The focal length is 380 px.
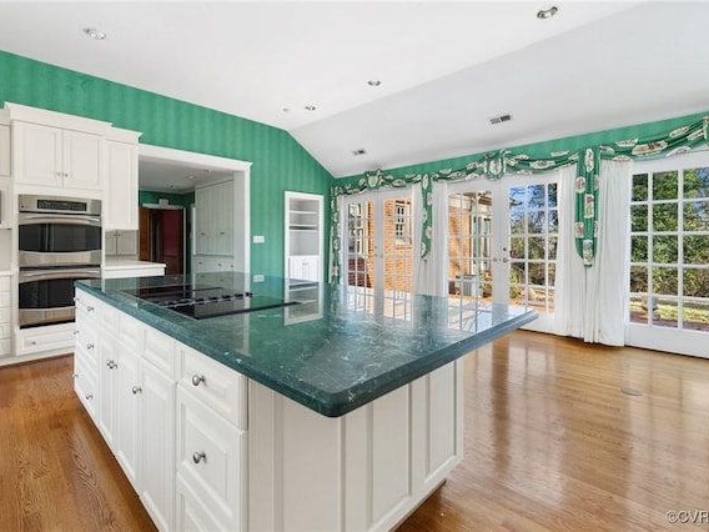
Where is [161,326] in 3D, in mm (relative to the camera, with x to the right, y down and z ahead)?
(-639, 200, 1253)

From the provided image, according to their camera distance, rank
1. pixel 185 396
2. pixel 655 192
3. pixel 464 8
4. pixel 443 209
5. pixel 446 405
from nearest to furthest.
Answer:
pixel 185 396, pixel 446 405, pixel 464 8, pixel 655 192, pixel 443 209

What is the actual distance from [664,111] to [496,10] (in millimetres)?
2157

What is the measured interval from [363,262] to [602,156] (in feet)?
12.0

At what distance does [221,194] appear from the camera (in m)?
6.03

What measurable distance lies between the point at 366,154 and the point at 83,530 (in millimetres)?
5376

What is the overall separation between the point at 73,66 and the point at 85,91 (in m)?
0.24

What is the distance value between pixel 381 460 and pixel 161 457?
76cm

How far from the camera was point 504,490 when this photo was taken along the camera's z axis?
67.1 inches

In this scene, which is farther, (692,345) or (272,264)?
(272,264)

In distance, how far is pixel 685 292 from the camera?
3.78 metres

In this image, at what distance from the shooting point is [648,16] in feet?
9.62

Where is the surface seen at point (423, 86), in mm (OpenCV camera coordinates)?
(761, -1981, 4268)

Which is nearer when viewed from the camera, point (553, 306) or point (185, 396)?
point (185, 396)

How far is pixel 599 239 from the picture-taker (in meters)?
4.12

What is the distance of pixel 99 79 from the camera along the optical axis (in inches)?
157

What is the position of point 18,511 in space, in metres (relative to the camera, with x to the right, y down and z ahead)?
(-1.37, 1.00, 1.52)

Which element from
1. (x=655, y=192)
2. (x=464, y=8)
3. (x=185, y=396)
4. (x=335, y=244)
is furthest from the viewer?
(x=335, y=244)

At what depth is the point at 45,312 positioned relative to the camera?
3375 millimetres

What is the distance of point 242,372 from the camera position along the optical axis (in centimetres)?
88

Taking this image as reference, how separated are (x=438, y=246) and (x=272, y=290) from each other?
383 centimetres

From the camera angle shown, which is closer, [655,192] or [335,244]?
[655,192]

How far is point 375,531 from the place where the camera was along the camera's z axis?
1.21 m
